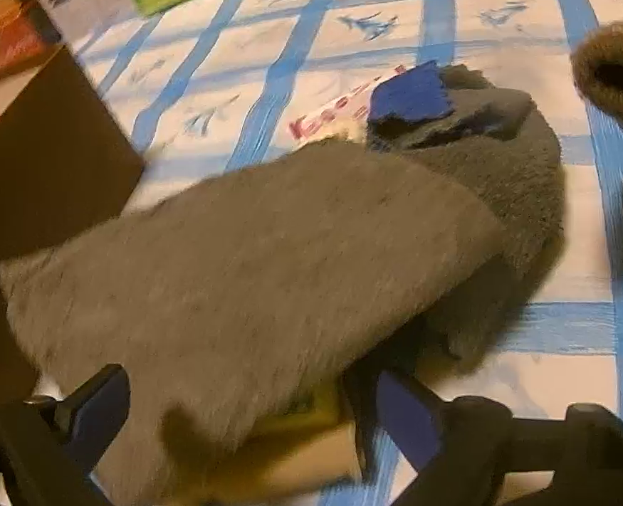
Q1. I'd like the distance from the camera to the point at (x=551, y=378).
A1. About 0.202 meters

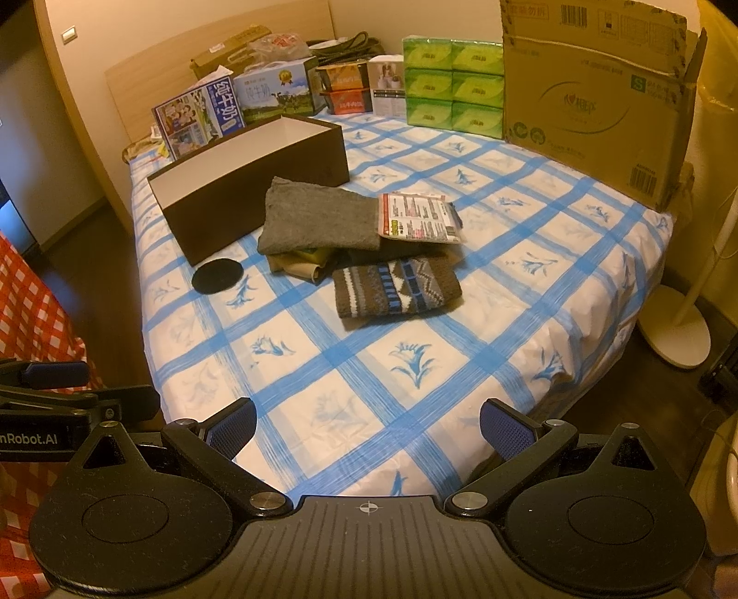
Q2. I'd like the distance from the camera to the point at (x=497, y=40).
A2. About 0.940 meters

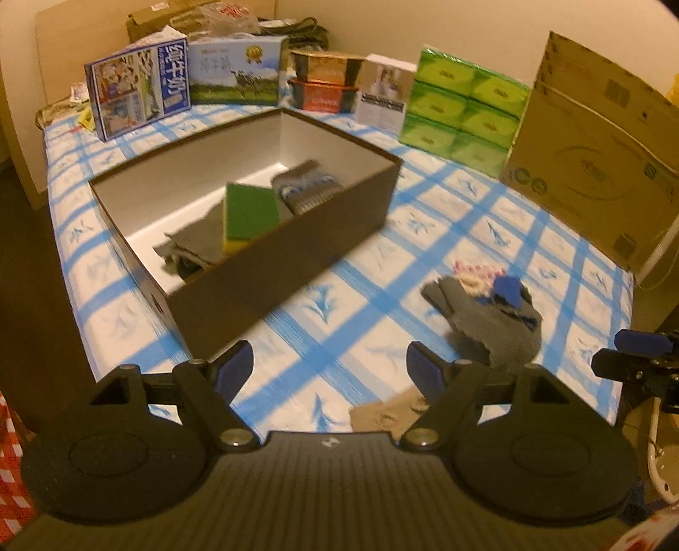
Q3. I'd like the distance from the camera to the point at (x=288, y=458).
A3. About 0.053 meters

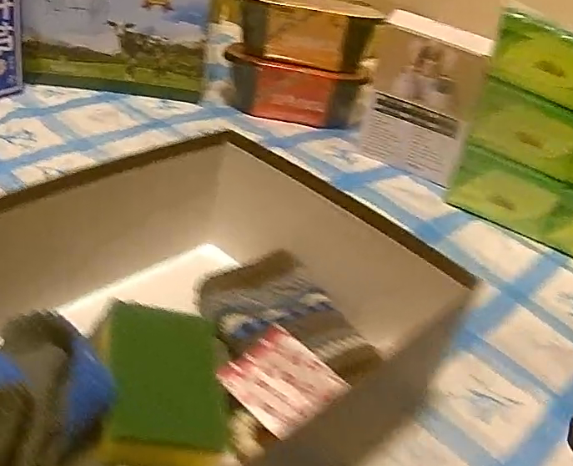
Q4. I'd like the distance from the camera to the point at (x=233, y=421).
A4. About 0.377 meters

